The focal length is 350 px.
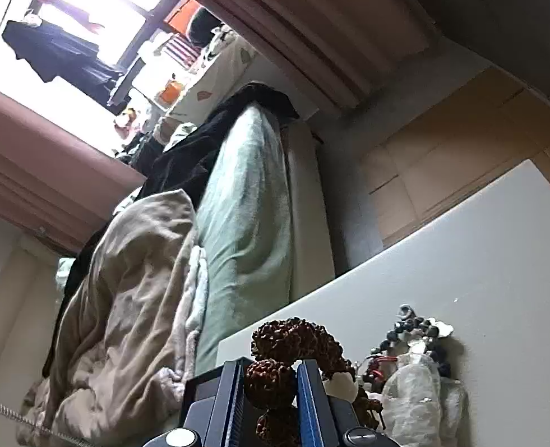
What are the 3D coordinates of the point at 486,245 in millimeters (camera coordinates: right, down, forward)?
(167, 11, 236)

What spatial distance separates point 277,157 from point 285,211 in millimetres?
243

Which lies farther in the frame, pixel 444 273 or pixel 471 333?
pixel 444 273

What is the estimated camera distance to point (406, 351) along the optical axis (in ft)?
0.79

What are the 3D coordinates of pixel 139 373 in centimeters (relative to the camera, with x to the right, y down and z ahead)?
(-22.2, 23.7, 49.4)

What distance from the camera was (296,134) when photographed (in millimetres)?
1331

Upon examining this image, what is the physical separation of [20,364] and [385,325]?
234.0 cm

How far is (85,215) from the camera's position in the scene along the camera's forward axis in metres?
1.99

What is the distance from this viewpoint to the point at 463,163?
88.5 centimetres

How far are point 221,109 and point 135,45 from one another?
1606 millimetres

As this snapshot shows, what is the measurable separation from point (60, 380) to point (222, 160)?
859mm

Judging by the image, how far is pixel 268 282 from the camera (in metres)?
0.65

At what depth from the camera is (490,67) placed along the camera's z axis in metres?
0.98

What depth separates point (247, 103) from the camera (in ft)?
4.00

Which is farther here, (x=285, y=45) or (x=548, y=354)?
(x=285, y=45)

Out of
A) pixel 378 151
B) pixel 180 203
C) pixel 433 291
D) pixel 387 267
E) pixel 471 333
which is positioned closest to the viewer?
pixel 471 333

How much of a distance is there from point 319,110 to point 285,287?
1207 mm

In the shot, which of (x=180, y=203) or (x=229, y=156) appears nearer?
(x=180, y=203)

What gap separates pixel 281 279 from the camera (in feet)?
2.24

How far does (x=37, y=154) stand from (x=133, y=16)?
4.183 feet

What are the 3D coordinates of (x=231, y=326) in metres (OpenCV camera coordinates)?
(-0.068, 0.158, 0.516)

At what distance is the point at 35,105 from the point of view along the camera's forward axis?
162.4 cm

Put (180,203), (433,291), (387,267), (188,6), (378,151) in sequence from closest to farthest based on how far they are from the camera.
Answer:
(433,291)
(387,267)
(180,203)
(378,151)
(188,6)
